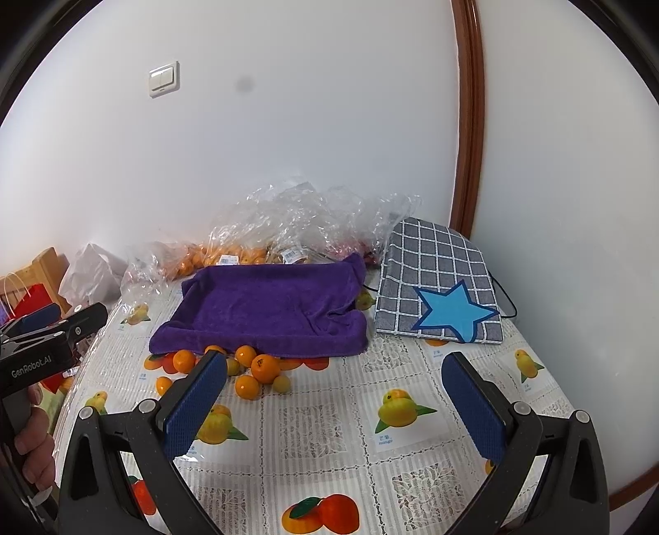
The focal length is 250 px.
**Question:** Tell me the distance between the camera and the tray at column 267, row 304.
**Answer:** About 47.3 cm from the camera.

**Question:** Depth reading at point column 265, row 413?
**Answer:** Its depth is about 29.3 cm.

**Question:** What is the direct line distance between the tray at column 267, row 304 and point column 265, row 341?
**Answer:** ~12.0 cm

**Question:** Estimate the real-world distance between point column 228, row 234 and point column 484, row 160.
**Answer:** That's roughly 70.7 cm.

